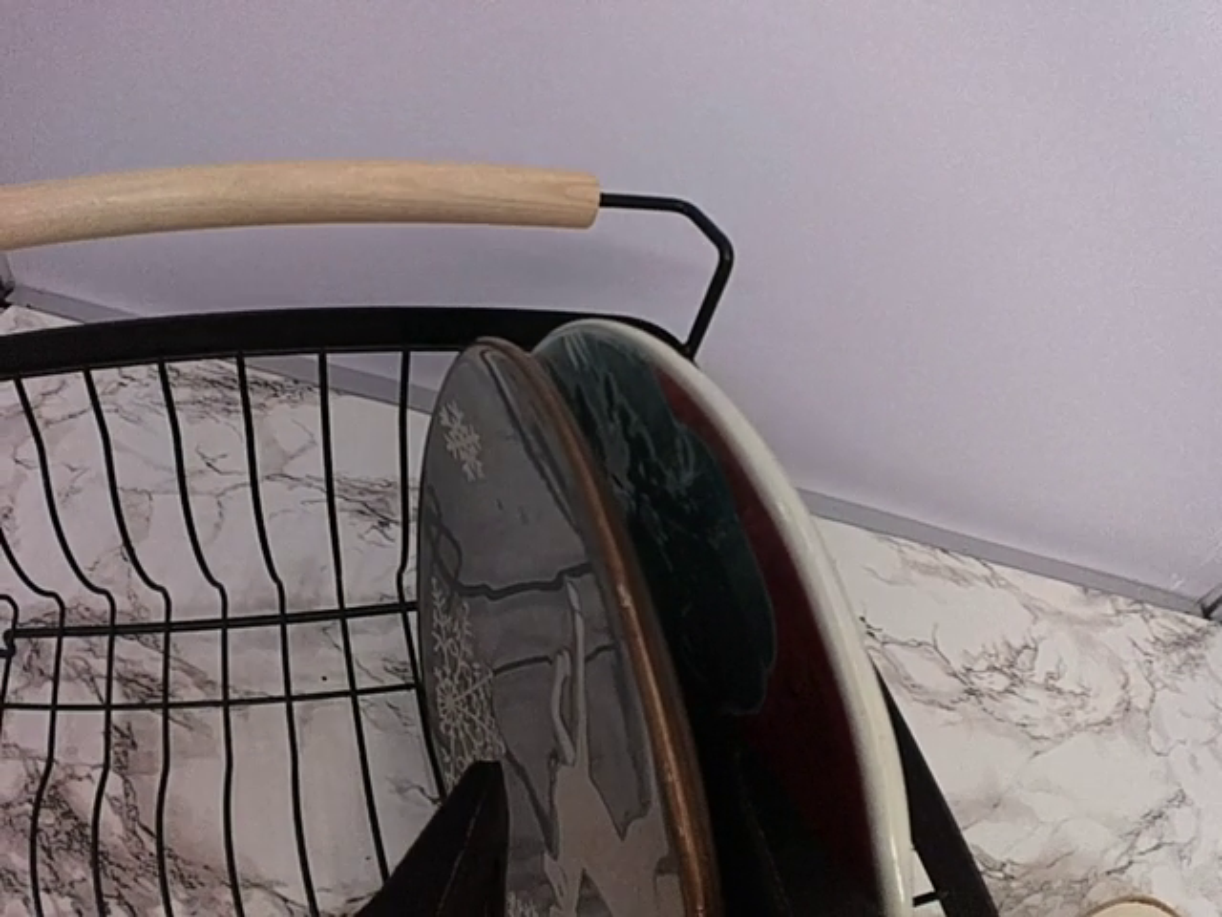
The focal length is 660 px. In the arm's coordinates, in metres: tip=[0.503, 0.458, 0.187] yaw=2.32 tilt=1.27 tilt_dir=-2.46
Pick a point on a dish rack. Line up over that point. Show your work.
Dish rack: at (155, 348)
Spot straight below the gripper: (610, 782)
Gap right in the image ≈ -0.131 m
Gap up in the image ≈ 0.107 m
Image right, in the arm's axes = (cos(yaw), sin(yaw)) = (cos(2.32), sin(2.32)) = (-0.681, 0.732)
Image up, in the arm's axes = (-sin(yaw), cos(yaw)) = (-0.732, -0.681)
Move = gap right × image right + gap up × image up = -0.131 × (-0.681, 0.732) + 0.107 × (-0.732, -0.681) = (0.011, -0.169) m
New position = tip + move = (0.503, 0.458) + (0.011, -0.169) = (0.514, 0.289) m
Length of the move = √(0.011² + (-0.169)²) = 0.169 m
Lined up already (within 0.02 m)? 0.169 ≥ 0.02, so no
